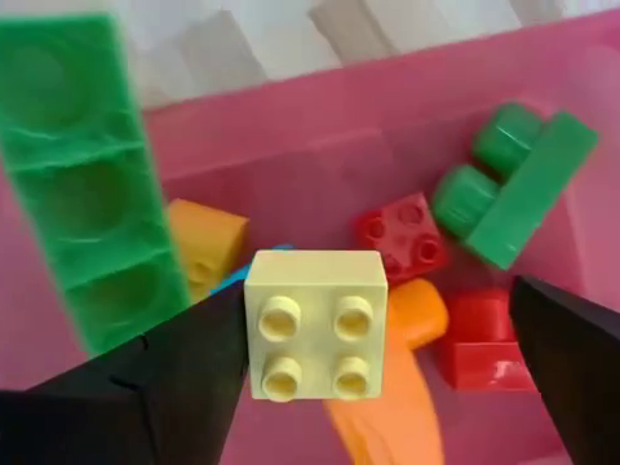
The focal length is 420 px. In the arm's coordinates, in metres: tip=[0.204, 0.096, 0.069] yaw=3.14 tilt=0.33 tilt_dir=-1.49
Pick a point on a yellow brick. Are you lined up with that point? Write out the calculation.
Yellow brick: pixel (318, 324)
Spot straight below the gripper: (393, 299)
Error right in the image ≈ -0.018 m
Error up in the image ≈ -0.005 m
Image right, in the arm's axes = (cos(yaw), sin(yaw)) = (cos(3.14), sin(3.14)) = (-1.000, 0.002)
Image up, in the arm's axes = (-sin(yaw), cos(yaw)) = (-0.002, -1.000)
Move = error right × image right + error up × image up = -0.018 × (-1.000, 0.002) + (-0.005) × (-0.002, -1.000) = (0.018, 0.005) m
New position = tip + move = (0.204, 0.096) + (0.018, 0.005) = (0.222, 0.101) m
Distance to move = √(0.018² + 0.005²) = 0.019 m
Lined up (within 0.02 m)? 0.019 < 0.02, so yes
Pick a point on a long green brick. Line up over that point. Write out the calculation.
Long green brick: pixel (72, 194)
Spot straight below the gripper: (393, 299)
Error right in the image ≈ -0.086 m
Error up in the image ≈ 0.028 m
Image right, in the arm's axes = (cos(yaw), sin(yaw)) = (cos(3.14), sin(3.14)) = (-1.000, 0.002)
Image up, in the arm's axes = (-sin(yaw), cos(yaw)) = (-0.002, -1.000)
Move = error right × image right + error up × image up = -0.086 × (-1.000, 0.002) + 0.028 × (-0.002, -1.000) = (0.086, -0.028) m
New position = tip + move = (0.204, 0.096) + (0.086, -0.028) = (0.290, 0.068) m
Distance to move = √(0.086² + (-0.028)²) = 0.090 m
Lined up to begin with (within 0.02 m)? 0.090 ≥ 0.02, so no
